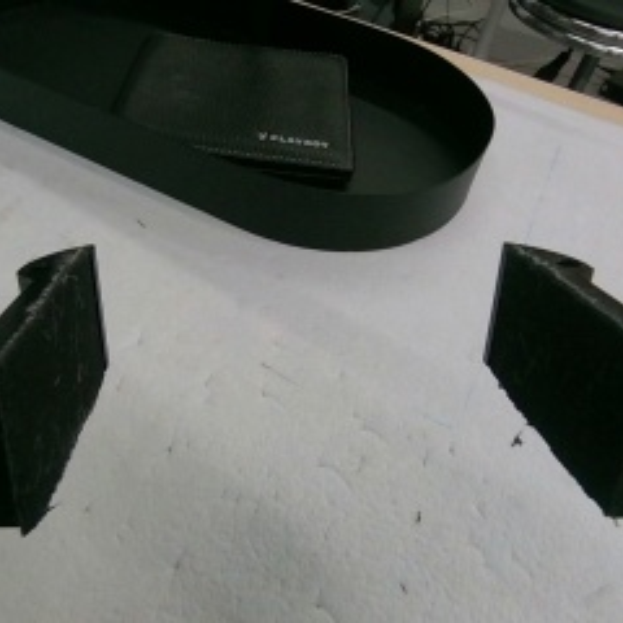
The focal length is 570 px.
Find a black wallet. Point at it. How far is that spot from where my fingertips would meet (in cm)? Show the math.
Where the fingertips would meet: at (295, 344), depth ≈ 11.2 cm
Black wallet: at (250, 99), depth ≈ 27.2 cm
Forward = object depth - fingertip depth = 27.2 - 11.2 = 16.0 cm
Right of the fingertips ≈ -0.9 cm
Down from the fingertips ≈ -10.8 cm
Total distance = √(forward² + right² + down²) = √(16.0² + (-0.9)² + (-10.8)²) = 19.3 cm
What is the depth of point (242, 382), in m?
0.19
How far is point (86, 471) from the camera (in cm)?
16.1
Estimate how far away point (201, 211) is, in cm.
24.0
